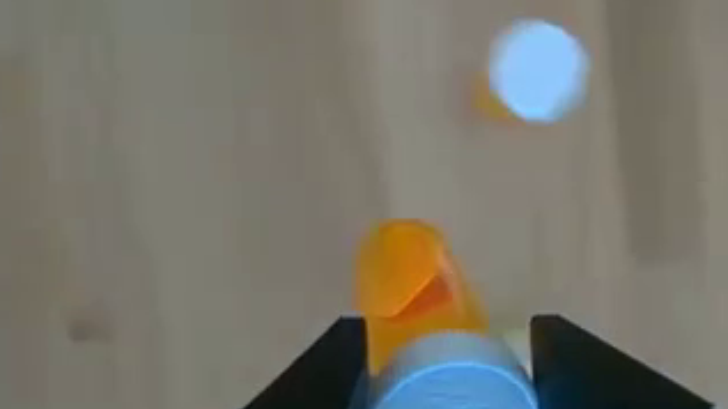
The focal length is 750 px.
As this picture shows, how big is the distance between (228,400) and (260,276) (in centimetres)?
5.0

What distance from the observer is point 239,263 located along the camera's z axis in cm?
28.1

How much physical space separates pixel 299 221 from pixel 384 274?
0.473 ft

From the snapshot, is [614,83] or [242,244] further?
[614,83]

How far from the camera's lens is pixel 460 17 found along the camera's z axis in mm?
275

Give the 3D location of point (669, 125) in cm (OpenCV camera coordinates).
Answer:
(13.4, -3.5, 32.1)

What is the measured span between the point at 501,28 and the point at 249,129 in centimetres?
10.2

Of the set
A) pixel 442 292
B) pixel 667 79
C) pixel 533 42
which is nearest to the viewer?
pixel 442 292

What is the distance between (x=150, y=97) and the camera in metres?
0.279

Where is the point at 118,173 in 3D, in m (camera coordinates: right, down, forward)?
(-0.093, -0.012, 0.280)

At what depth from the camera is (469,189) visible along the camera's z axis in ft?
0.913

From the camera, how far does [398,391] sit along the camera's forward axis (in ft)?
0.310

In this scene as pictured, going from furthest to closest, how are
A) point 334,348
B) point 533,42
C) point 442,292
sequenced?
point 533,42 > point 442,292 > point 334,348

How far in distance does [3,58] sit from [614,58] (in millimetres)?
265

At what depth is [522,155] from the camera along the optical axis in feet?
0.910

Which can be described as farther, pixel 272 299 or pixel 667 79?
pixel 667 79

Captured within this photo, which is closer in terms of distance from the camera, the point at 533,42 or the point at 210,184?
the point at 533,42

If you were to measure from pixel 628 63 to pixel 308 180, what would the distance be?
152 mm

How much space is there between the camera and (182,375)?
284 mm

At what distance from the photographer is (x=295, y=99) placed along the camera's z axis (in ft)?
0.912

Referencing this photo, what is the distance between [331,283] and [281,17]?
0.102 meters

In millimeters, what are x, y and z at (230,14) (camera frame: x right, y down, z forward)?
(-49, -70, 277)

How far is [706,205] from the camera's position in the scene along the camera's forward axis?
1.059 ft
